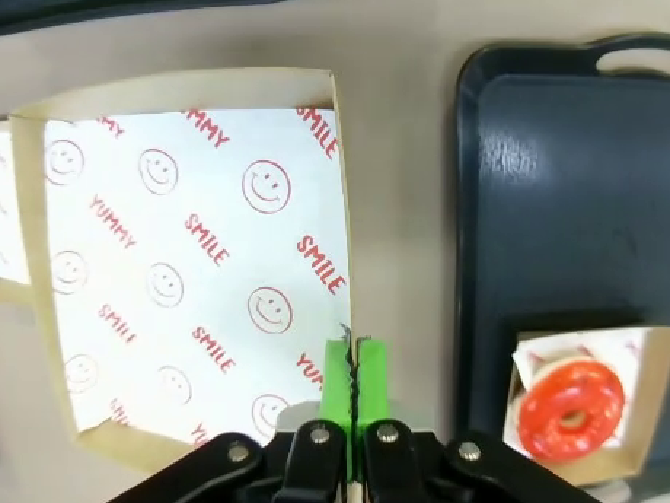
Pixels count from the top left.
What is the true 3D distance from the point at (437, 321) to the point at (446, 392), in centimetres? Leave out the unit.
6.5

how far away is the point at (482, 443) from the camera in this shot
Answer in centimetres. Leave out the unit.
10.0

distance camera the point at (519, 143)
Answer in centimetres. Leave out the unit.
34.0

Of the two, the point at (460, 254) and the point at (446, 392), which one is farther back?
point at (446, 392)

